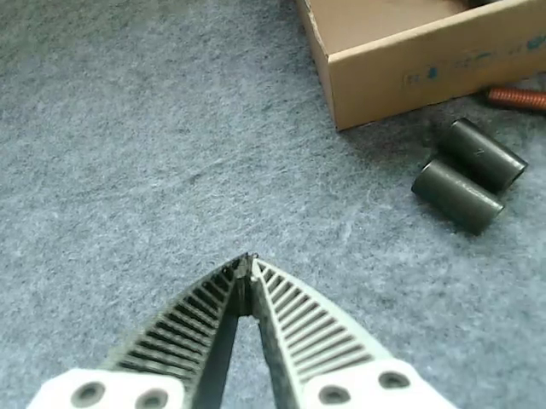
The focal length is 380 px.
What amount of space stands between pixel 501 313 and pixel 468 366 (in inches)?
0.96

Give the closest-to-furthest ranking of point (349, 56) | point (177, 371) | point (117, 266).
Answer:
point (177, 371)
point (349, 56)
point (117, 266)

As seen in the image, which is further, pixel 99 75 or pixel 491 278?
pixel 99 75

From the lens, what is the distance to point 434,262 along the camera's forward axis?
16.5cm

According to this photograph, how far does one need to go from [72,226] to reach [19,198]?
0.051m

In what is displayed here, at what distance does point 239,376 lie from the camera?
16.6cm

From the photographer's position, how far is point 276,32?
0.244 m

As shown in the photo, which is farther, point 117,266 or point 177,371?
point 117,266

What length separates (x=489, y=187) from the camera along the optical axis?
169 mm

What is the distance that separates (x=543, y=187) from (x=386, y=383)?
136mm

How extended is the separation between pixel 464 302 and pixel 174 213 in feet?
0.475

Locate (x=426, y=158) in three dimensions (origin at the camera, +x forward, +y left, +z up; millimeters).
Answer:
(184, -73, 22)

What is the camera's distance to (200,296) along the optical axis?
110 mm

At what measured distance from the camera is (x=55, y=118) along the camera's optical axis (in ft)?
0.865

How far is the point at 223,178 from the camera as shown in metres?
0.209

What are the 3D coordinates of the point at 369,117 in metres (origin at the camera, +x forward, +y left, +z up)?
(0.195, -0.049, 0.044)

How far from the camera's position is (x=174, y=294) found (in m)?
0.189
